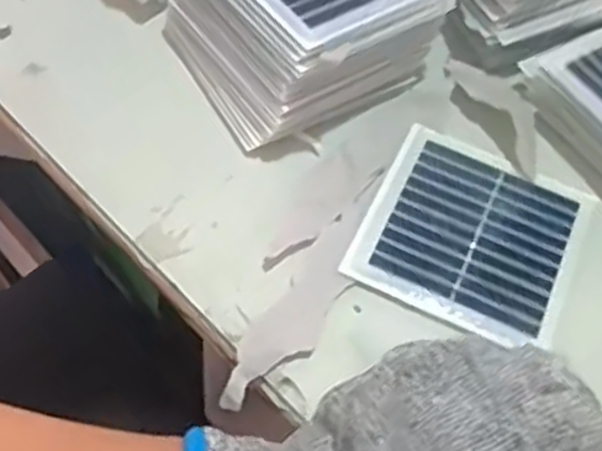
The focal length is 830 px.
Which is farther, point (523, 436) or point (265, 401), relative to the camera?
point (265, 401)

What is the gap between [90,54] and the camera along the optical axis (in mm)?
424

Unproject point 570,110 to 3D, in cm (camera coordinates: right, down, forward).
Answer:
(13.0, -5.6, 40.4)

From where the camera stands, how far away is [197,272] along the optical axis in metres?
0.363

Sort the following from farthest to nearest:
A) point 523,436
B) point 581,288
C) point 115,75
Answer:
1. point 115,75
2. point 581,288
3. point 523,436

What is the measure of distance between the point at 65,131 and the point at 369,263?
162 mm

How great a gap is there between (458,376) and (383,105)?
0.170 meters

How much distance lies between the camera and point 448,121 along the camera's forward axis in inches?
16.35

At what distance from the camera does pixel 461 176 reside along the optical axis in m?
0.400

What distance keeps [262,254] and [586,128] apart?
16.8 centimetres

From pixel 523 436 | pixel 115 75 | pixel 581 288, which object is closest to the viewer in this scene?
pixel 523 436

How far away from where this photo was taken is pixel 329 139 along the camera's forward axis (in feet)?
1.333

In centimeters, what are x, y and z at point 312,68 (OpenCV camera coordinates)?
(0.5, -6.8, 35.4)

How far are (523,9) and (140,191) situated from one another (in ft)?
0.680

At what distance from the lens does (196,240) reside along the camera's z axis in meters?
0.373

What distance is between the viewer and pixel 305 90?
36.7 centimetres

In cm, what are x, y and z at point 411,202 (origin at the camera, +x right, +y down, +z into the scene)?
(5.1, -1.1, 38.8)

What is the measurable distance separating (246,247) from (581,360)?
0.152 metres

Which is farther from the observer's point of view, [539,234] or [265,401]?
[539,234]

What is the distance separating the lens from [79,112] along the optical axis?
0.407m

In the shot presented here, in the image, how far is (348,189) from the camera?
38.9 cm

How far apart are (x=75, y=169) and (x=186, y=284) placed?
0.085m

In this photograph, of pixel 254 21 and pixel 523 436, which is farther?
pixel 254 21
